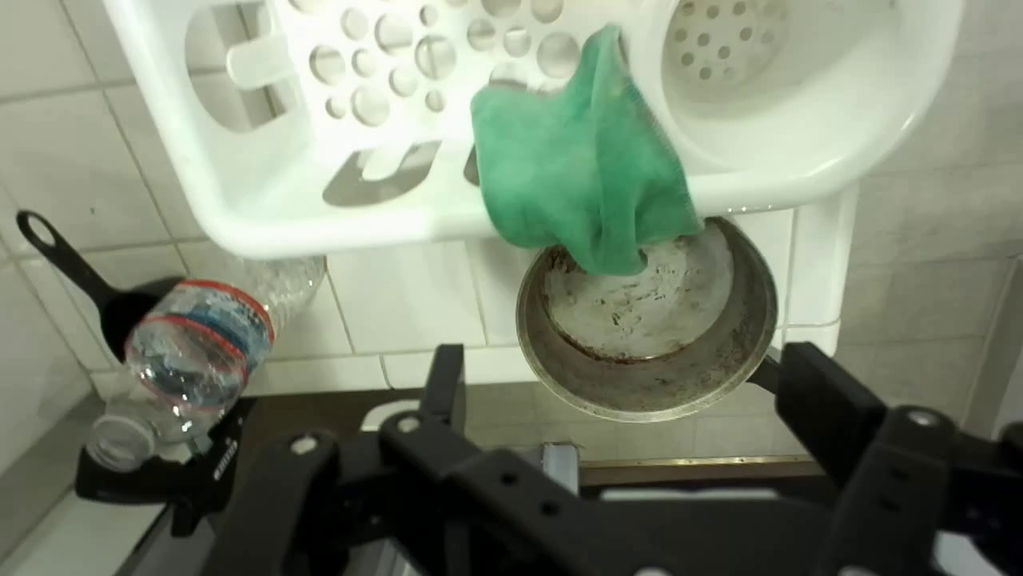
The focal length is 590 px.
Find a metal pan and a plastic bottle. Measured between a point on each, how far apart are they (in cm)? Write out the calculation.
Metal pan: at (644, 342), depth ~ 43.0 cm
Plastic bottle: at (201, 342), depth ~ 30.4 cm
Offset across the image ~ 25.8 cm
Depth offset = 43.0 - 30.4 = 12.6 cm
Distance = sqrt(offset across the image**2 + depth offset**2) = sqrt(25.8**2 + 12.6**2) = 28.7 cm
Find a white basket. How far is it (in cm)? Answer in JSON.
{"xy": [790, 85], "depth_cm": 30.4}
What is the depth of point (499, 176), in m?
0.26
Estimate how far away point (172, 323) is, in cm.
30.2
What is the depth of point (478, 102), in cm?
30.3
